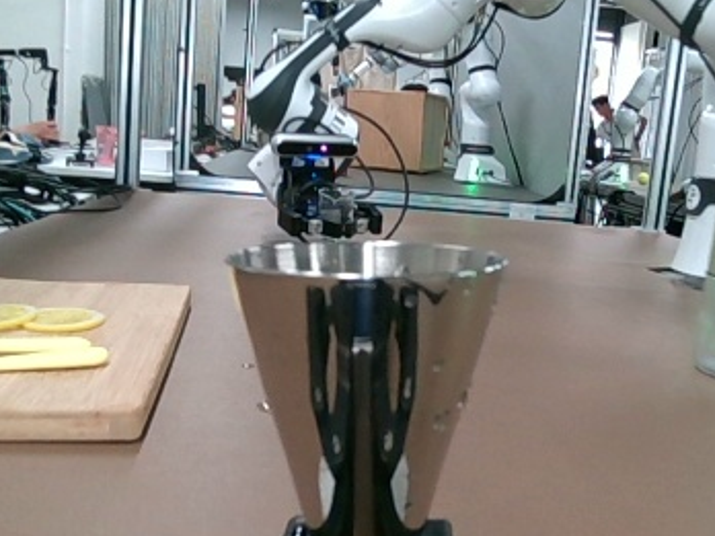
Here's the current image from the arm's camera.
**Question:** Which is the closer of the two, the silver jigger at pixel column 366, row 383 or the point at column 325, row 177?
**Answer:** silver jigger at pixel column 366, row 383

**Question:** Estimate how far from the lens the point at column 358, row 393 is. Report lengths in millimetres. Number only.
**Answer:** 118

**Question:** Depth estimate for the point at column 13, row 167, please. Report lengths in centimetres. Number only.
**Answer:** 152.6

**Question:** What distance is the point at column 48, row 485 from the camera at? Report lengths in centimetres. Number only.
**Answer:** 38.4

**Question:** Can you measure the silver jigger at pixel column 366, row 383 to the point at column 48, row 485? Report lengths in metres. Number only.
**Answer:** 0.315

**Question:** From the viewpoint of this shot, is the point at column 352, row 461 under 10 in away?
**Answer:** Yes

